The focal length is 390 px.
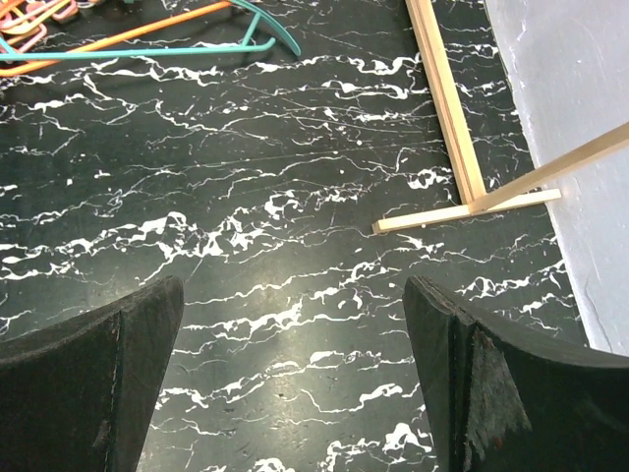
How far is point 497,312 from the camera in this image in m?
0.496

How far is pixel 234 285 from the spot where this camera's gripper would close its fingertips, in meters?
0.305

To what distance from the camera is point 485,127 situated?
0.551 metres

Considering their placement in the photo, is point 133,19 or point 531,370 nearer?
point 531,370

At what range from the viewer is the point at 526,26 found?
1.827 ft

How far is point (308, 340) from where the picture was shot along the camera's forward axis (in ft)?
1.455

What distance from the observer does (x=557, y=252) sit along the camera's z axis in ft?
1.746

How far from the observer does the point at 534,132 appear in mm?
559

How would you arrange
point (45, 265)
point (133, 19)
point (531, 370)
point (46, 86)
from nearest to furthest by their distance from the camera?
point (531, 370), point (45, 265), point (46, 86), point (133, 19)

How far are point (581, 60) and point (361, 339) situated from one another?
1.469ft

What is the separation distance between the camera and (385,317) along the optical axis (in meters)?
0.466

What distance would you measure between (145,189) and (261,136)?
0.152m

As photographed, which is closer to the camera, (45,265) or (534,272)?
(45,265)

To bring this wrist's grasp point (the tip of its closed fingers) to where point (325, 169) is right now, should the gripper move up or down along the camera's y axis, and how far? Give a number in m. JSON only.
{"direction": "up", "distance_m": 0.105}

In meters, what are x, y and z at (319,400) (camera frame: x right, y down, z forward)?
(0.005, 0.181, 0.433)

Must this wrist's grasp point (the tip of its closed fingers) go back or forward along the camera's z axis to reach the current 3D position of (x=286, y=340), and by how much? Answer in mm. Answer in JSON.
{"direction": "forward", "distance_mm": 290}

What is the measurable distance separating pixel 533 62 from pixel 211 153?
0.473 meters

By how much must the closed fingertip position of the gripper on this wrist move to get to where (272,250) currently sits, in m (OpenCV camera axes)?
(-0.042, -0.004, 0.308)

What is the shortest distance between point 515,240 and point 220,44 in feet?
1.544

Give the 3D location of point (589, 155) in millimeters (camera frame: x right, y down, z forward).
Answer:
(228, -70, 318)

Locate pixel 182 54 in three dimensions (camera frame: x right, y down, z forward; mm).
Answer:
(-168, -234, 485)

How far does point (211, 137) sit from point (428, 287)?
1.335 ft

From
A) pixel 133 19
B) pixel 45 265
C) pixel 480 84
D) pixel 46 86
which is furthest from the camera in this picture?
pixel 480 84

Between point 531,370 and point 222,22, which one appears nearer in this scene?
point 531,370

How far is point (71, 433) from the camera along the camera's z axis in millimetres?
78

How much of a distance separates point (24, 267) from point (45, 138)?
0.486 feet

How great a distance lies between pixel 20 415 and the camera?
65 millimetres
